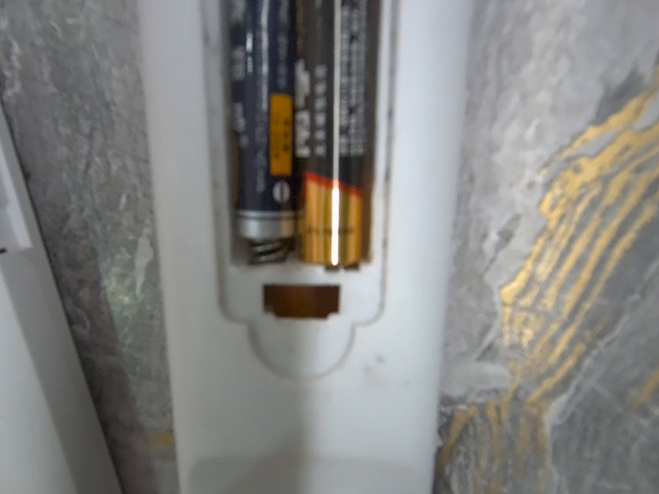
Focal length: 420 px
- Using depth, how far is pixel 638,343 from pixel 604,247? Reply in plain English.
- Best guess: 0.019 meters.
- Where along the depth axis is pixel 15,440, counting from the camera? Reply in plain English.
- Maybe 0.077 meters.
- Tell me whether pixel 473,313 is closer to the camera than pixel 318,204. True or false?
- False.
